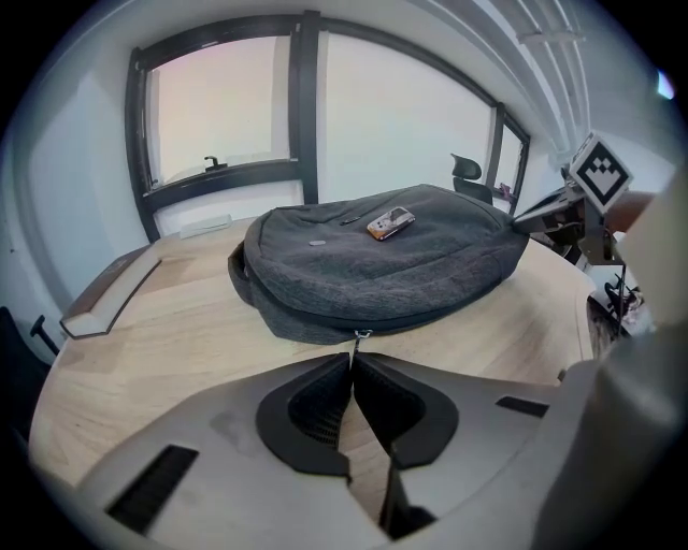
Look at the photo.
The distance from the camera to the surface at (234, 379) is 9.8 centimetres.
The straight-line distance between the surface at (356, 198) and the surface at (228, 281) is 86.7 centimetres.
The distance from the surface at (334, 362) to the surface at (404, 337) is 7.0 centimetres.
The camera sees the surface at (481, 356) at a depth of 11.1 centimetres.
